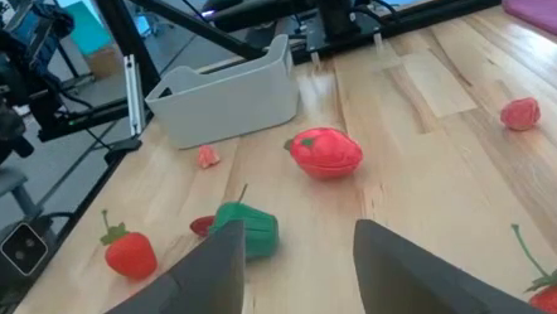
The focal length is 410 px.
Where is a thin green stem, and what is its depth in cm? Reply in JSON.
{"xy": [514, 225], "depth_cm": 27.8}
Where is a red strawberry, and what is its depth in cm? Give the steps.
Location: (131, 259)
Edges: (111, 267), (134, 232)
Size in the image = √((134 - 111)² + (267 - 232)²) = 42 px
Actual size ≈ 3.4 cm
Depth = focal length × actual size / size in the image = 410 × 3.4 / 42 = 33.2 cm
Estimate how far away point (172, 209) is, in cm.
44.4
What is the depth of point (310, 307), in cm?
27.7
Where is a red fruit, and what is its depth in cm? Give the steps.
Location: (327, 154)
Edges: (309, 130), (343, 175)
Size in the image = √((343 - 309)² + (175 - 130)²) = 56 px
Actual size ≈ 5.3 cm
Depth = focal length × actual size / size in the image = 410 × 5.3 / 56 = 38.8 cm
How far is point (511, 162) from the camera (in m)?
0.330
